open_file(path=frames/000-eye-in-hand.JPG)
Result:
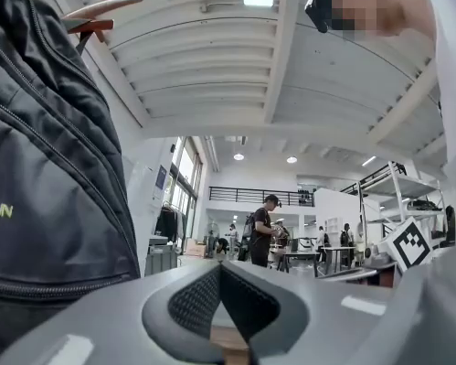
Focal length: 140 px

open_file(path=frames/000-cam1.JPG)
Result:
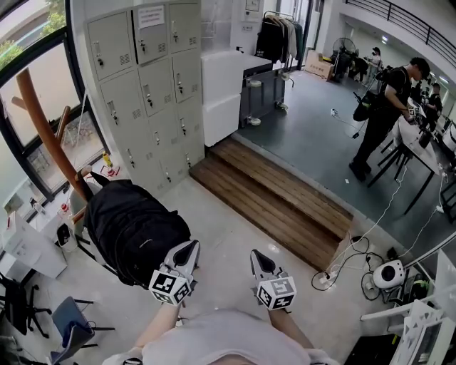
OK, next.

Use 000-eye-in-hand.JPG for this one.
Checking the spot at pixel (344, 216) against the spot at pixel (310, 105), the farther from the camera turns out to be the spot at pixel (344, 216).
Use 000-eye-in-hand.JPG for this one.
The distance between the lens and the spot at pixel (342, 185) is 7.06 m.
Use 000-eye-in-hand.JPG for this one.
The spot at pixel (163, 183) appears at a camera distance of 2.88 m.
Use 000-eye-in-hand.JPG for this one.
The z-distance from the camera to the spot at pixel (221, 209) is 7.01 m.
